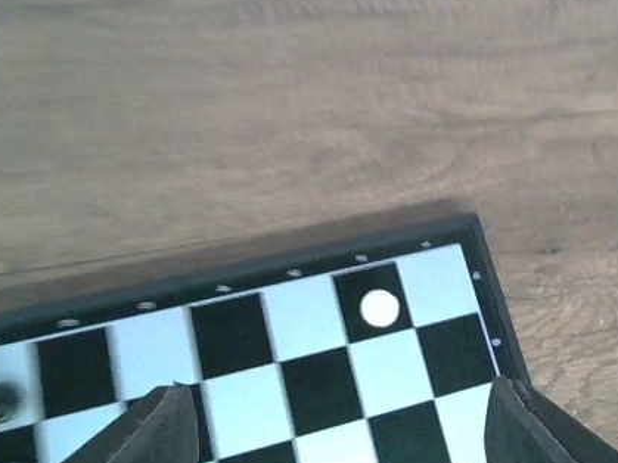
What's the depth to the spot at pixel x=375, y=68? I need it in centimetres. Round it. Say it as you would aloud.
thirty-one centimetres

What's the depth to the spot at pixel x=33, y=376? I need it in centimetres. Round it. Say it as you would aloud.
twenty-four centimetres

What's the depth to the spot at pixel x=578, y=117? I need it in centimetres. Round it. Say it as you would aloud.
thirty-two centimetres

What's the depth to the spot at pixel x=561, y=245? I need it in centimetres. Round it. Say it as you would aloud.
thirty centimetres

